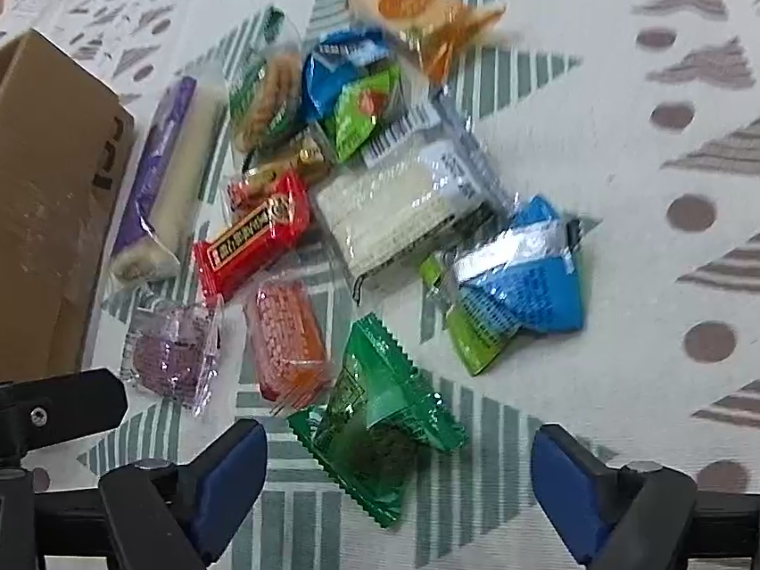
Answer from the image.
To make the blue packet at [521, 276] bump the green packet at [378, 418] by a sideways shove, should the shove go leftward or rightward, as the camera sees it?
(A) rightward
(B) leftward
=> (B) leftward
Always grabbing the rightmost remaining item in view, which of the blue packet at [521, 276] or the green packet at [378, 418] gets picked second?
(A) the blue packet
(B) the green packet
=> (B) the green packet
